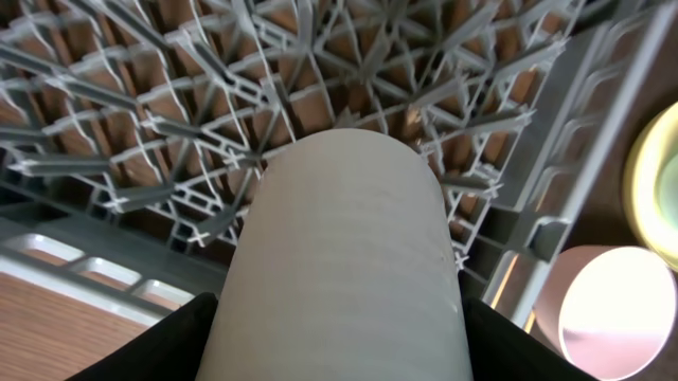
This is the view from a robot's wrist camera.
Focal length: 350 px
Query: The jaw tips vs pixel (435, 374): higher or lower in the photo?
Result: higher
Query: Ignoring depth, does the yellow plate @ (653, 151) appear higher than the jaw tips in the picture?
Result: yes
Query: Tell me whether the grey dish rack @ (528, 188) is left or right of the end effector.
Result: right
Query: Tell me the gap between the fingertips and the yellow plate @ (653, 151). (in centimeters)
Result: 38.9
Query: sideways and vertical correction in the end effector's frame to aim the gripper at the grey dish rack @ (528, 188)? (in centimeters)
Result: right 14.8 and down 4.6
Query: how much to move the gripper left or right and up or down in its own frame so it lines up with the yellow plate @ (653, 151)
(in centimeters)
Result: right 30.2 and down 3.9
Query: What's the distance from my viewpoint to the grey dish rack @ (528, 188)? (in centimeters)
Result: 27.1
